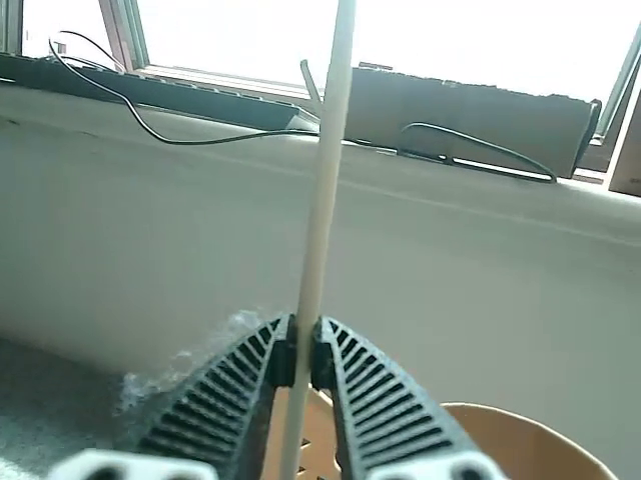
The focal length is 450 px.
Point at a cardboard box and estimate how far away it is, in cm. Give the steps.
Location: (546, 129)
Edges: (463, 158), (475, 85)
Span in pixels = √((475 - 463)² + (158 - 85)²) = 74 px
True span ≈ 4.8 cm
Distance = focal length · true span / span in pixels = 450 · 4.8 / 74 = 29.2 cm
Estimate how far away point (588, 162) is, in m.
0.648
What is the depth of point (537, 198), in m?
0.300
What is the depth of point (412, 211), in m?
0.349
